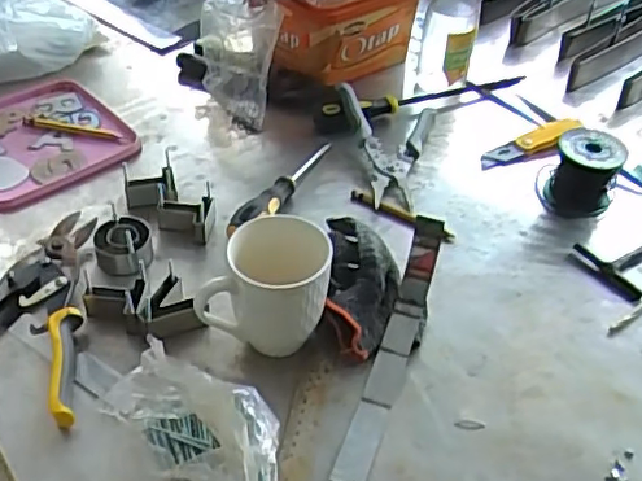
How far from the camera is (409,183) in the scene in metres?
0.810

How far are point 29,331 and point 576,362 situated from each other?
0.494 metres

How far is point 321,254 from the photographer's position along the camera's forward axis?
56.3cm

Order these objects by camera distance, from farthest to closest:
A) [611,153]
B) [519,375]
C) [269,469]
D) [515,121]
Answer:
[515,121] → [611,153] → [519,375] → [269,469]

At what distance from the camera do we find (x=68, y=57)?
37.45 inches

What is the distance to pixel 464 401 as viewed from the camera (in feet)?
1.990

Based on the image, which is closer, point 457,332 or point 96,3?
point 457,332

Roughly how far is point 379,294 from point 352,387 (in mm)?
84

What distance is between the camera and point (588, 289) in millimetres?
711

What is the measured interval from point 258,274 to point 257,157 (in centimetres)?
31.9

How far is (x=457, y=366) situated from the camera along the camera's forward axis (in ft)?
2.074

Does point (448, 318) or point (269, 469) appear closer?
point (269, 469)

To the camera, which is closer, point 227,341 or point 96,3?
point 227,341

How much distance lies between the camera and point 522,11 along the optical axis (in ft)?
3.641

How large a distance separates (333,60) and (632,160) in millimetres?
381

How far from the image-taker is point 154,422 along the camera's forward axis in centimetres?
55.9

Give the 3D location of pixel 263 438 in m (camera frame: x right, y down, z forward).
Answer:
(-0.041, 0.143, 0.522)

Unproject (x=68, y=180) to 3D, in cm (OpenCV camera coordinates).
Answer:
(-27.9, -6.6, 78.6)

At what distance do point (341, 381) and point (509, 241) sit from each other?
26.0 cm

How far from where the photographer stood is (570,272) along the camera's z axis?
729mm

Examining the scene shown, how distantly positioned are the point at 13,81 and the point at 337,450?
66.5cm

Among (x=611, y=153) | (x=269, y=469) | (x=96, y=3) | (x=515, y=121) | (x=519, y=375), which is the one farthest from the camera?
(x=96, y=3)

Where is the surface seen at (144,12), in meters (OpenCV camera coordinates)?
(-0.281, -0.364, 1.132)
